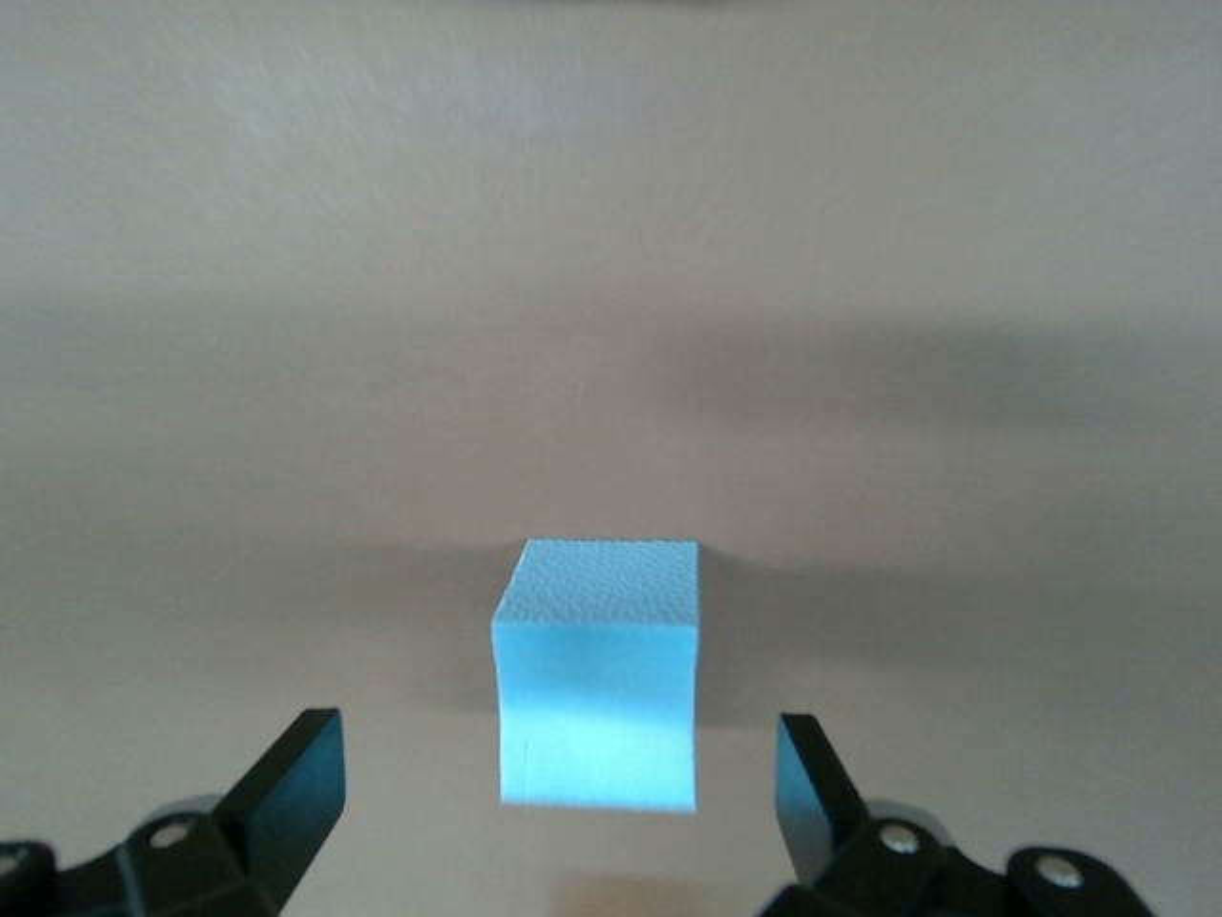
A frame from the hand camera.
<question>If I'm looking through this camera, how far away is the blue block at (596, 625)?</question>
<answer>approximately 20 centimetres</answer>
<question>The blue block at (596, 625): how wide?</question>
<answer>approximately 5 centimetres</answer>
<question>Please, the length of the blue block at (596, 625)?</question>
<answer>approximately 8 centimetres</answer>
